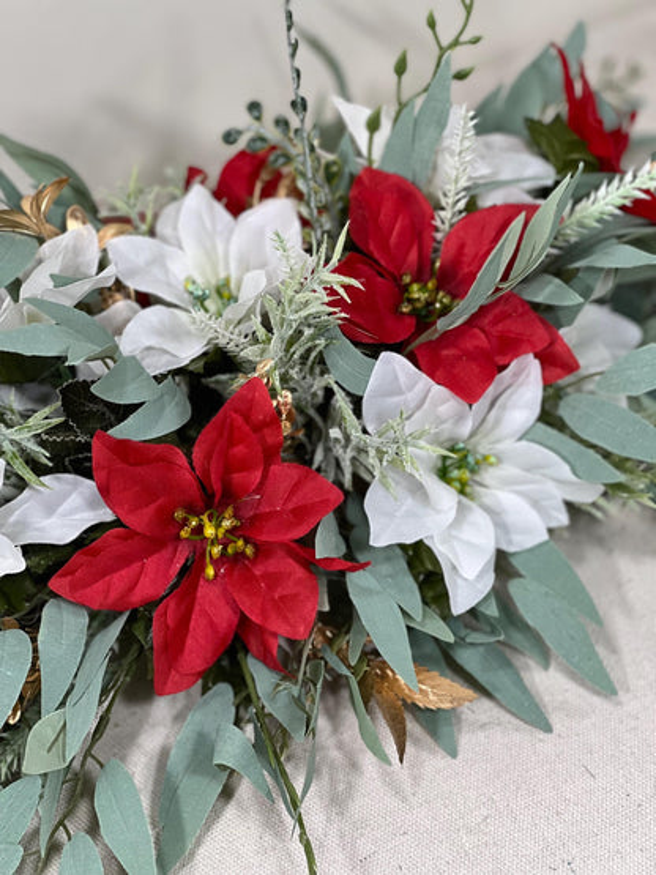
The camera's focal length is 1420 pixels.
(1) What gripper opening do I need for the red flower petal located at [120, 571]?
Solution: About 35 mm, judging by the image.
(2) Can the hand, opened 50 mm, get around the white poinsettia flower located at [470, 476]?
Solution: No
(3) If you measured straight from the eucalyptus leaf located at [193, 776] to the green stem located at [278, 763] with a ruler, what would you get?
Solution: Approximately 40 mm.
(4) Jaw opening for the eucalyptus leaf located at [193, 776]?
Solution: Probably around 26 mm.
